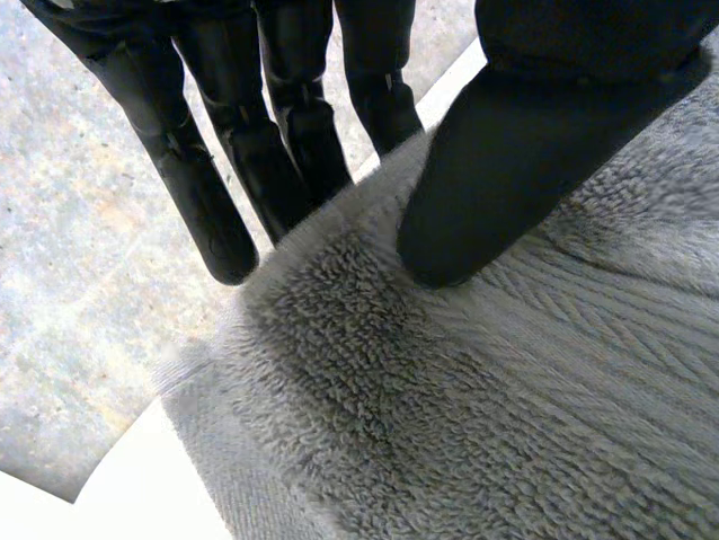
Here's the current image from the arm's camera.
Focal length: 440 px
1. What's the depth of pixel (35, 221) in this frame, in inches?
16.1 inches
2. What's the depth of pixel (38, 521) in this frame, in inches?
15.5 inches
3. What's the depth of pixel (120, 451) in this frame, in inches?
17.1 inches
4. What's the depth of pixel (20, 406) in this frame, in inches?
16.7 inches
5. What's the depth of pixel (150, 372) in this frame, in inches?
18.4 inches
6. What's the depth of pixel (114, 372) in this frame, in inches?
17.9 inches
